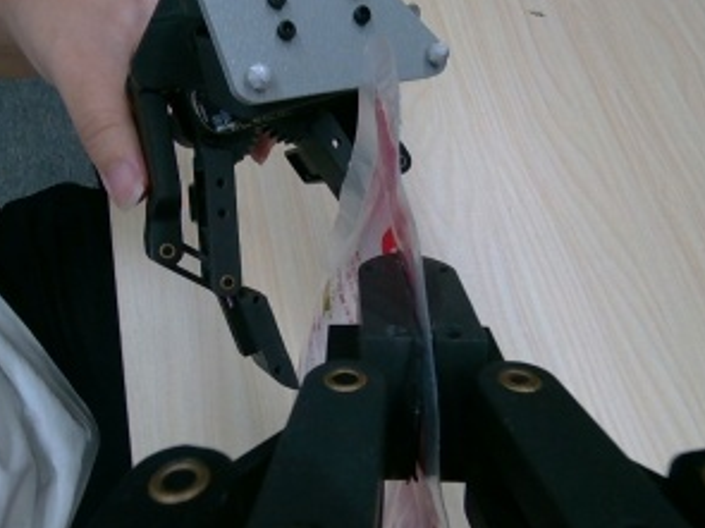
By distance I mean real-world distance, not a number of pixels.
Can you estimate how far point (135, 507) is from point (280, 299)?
Straight-line distance, point (280, 299) to point (135, 507): 30.3 centimeters.
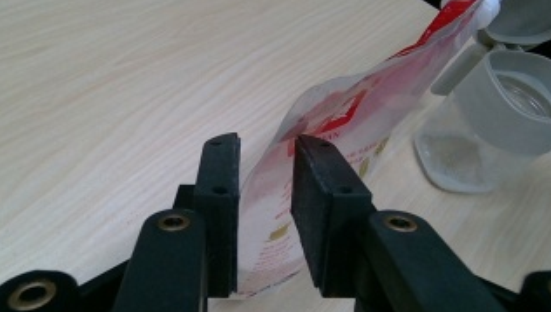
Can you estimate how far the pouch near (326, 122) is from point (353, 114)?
Straight-line distance, point (353, 114) to the pouch near (326, 122): 1.3 centimeters.
